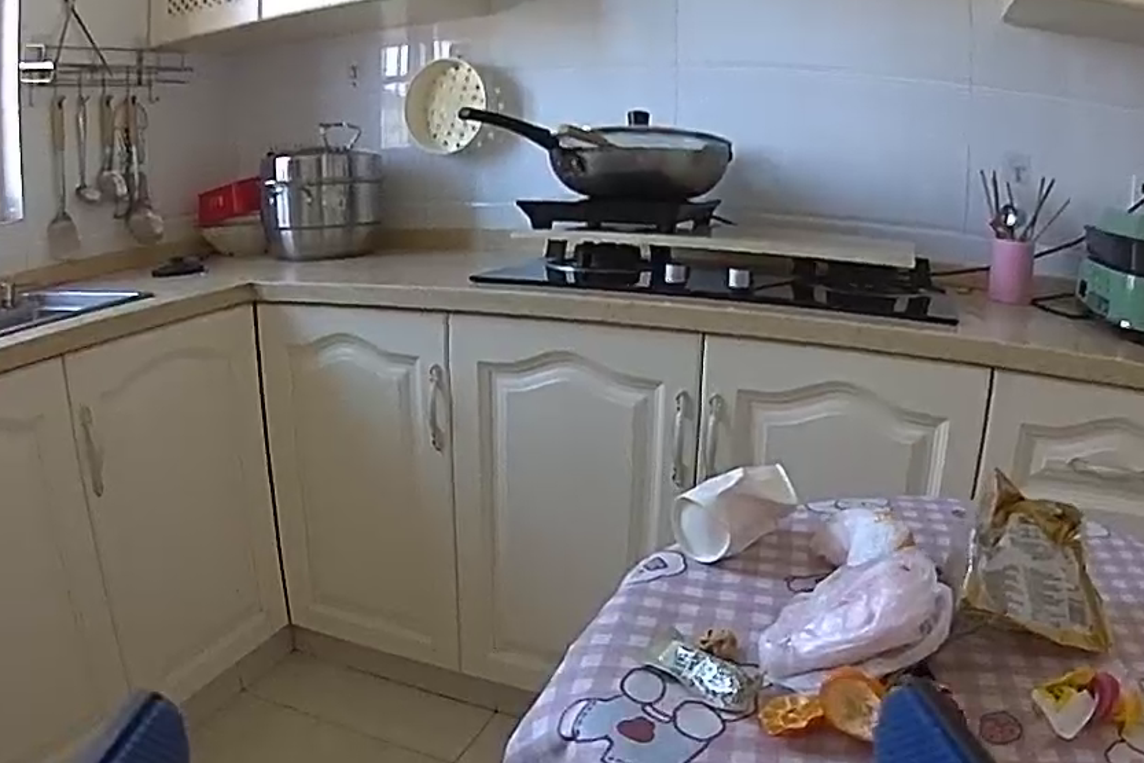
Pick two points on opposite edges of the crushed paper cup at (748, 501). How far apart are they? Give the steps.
Physical size ≈ 9.7 cm
Edges: (676, 541), (791, 479)
Size in pixels = sqrt((791 - 676)^2 + (541 - 479)^2) = 131 px
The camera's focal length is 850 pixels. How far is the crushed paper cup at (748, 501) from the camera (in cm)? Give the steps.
Depth = focal length * physical size / size in pixels = 850 * 9.7 / 131 = 62.9 cm
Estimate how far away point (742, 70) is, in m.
1.548
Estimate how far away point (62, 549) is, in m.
1.154
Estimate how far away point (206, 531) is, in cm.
145.7
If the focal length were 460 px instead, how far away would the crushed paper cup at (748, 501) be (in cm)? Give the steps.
Depth = focal length * physical size / size in pixels = 460 * 9.7 / 131 = 34.1 cm
